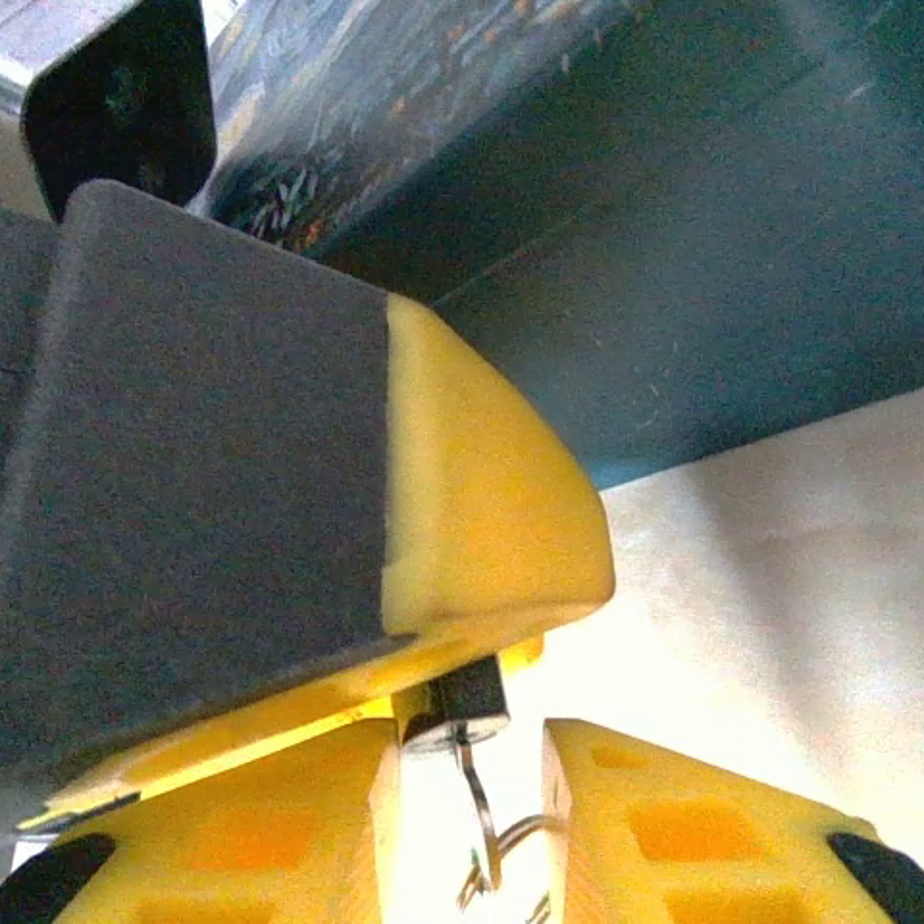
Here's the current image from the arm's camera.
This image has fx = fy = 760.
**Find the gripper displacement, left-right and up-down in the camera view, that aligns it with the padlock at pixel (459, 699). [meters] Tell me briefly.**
Correction is 0.002 meters to the left and 0.010 meters up.

